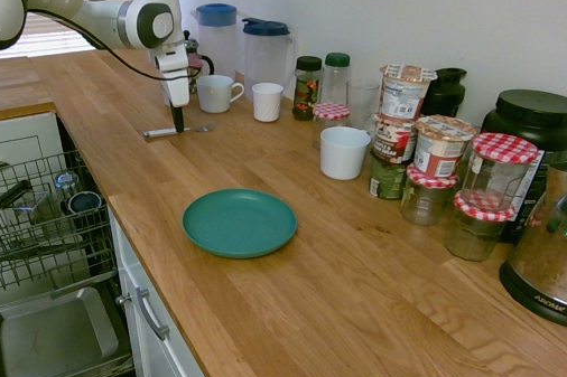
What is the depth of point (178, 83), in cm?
93.1
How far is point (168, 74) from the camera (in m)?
0.926
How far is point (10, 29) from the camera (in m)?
0.519
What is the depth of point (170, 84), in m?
0.929
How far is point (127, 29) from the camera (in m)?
0.836
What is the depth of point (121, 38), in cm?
85.6
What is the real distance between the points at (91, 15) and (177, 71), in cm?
20.0
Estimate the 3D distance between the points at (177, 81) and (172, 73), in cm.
2.0
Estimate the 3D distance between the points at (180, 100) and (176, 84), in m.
0.035
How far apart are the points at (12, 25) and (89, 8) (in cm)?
37.1
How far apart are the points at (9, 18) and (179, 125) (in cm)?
58.4
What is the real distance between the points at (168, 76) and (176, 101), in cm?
5.5
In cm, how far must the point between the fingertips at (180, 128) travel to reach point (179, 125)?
1.7
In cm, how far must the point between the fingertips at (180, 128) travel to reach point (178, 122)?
2.6
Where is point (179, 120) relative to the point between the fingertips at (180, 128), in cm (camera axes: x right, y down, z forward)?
0.0, -1.5, -2.8
